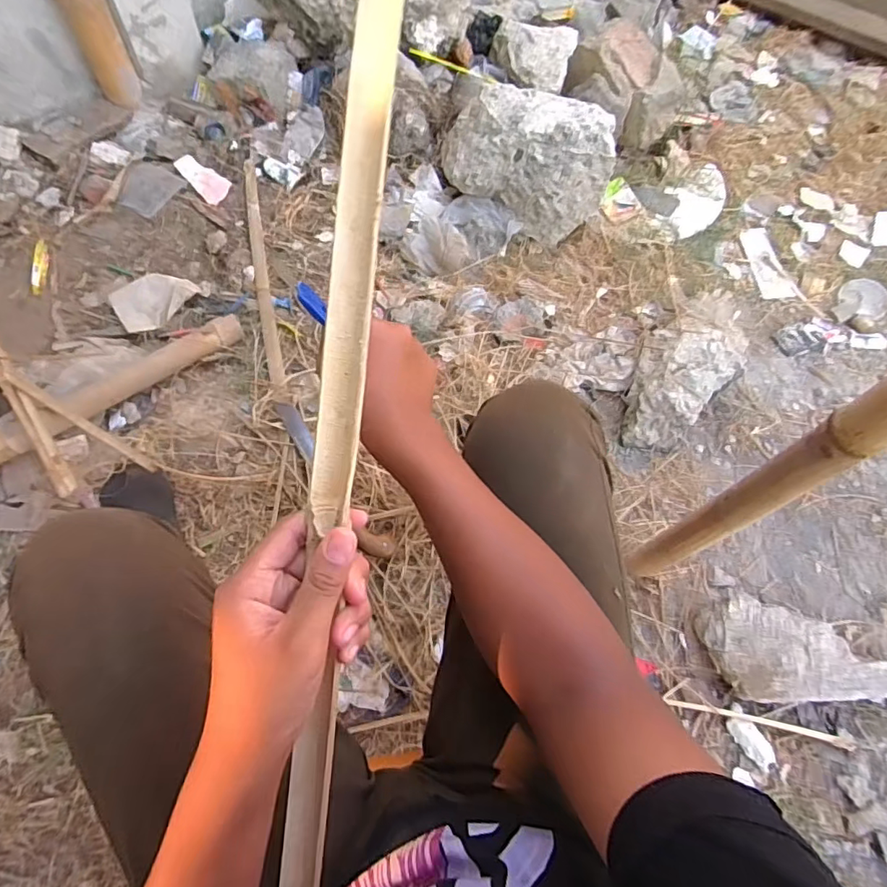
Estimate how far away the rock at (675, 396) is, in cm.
97.3
